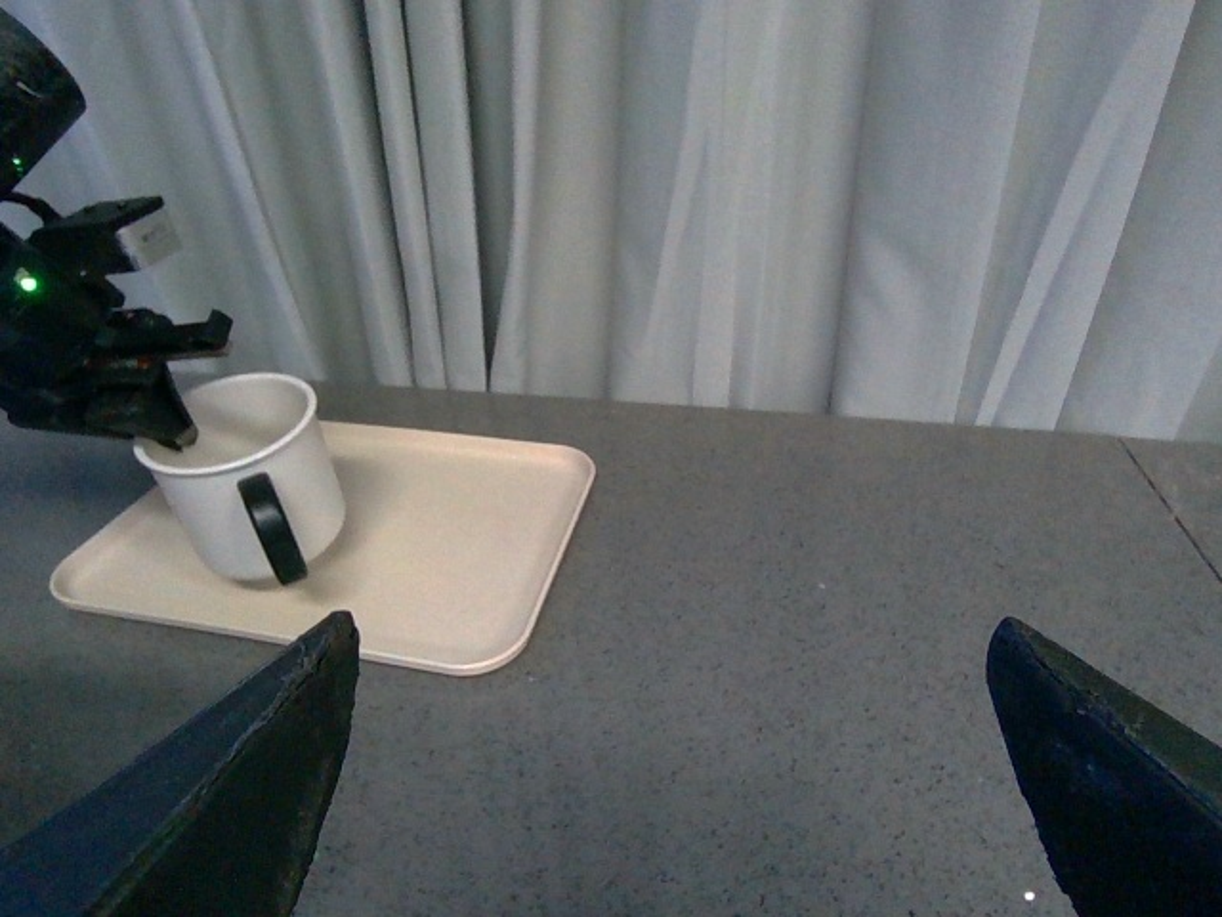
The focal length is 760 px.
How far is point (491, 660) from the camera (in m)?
0.413
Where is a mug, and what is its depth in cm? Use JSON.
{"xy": [252, 491], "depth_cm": 40.1}
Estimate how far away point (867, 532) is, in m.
0.516
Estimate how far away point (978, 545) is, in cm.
50.2
